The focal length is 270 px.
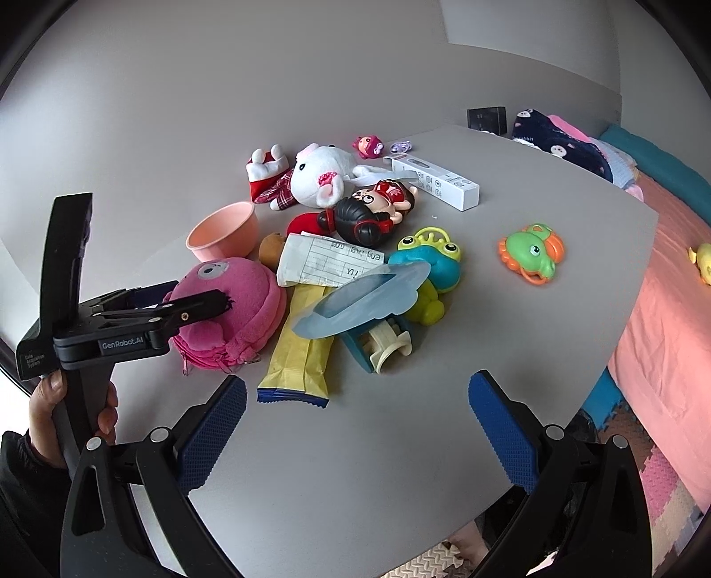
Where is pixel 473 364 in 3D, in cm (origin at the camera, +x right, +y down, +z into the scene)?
(7.3, 4.0, 15.5)

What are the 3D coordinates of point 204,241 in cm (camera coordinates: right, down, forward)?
(-18.2, -7.1, 28.8)

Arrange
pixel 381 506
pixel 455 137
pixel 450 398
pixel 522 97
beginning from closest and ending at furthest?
pixel 381 506
pixel 450 398
pixel 455 137
pixel 522 97

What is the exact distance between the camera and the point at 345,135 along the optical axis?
433mm

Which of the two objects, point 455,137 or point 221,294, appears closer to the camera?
point 221,294

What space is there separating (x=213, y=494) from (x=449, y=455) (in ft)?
0.483

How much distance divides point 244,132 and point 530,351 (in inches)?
18.17

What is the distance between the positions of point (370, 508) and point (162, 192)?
47.8 centimetres

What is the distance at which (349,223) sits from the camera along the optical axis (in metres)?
0.226

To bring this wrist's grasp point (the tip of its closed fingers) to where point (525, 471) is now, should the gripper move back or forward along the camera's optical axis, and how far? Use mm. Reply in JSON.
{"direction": "back", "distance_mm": 73}

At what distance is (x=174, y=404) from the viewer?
18.2 centimetres

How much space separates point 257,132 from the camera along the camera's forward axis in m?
0.358

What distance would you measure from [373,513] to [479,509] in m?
0.055

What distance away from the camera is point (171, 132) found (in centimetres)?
28.3

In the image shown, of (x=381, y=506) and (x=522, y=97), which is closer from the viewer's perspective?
(x=381, y=506)

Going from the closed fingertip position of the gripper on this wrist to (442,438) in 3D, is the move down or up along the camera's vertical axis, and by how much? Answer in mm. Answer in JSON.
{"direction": "down", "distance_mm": 39}

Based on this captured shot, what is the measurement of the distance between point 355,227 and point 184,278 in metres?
0.155

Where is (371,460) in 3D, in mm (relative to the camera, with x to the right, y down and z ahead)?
(9, 87, 130)

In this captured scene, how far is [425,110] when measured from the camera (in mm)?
467

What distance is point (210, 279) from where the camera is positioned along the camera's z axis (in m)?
0.194

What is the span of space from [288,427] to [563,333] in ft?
0.643

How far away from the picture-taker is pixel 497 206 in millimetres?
262

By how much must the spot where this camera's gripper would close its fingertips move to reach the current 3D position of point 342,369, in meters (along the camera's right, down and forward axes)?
(-0.009, 0.008, 0.044)

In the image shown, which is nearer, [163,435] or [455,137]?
[163,435]

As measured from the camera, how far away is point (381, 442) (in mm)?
136

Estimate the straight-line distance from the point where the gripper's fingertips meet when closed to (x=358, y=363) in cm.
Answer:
3.8

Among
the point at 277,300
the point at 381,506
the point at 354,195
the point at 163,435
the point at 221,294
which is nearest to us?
the point at 163,435
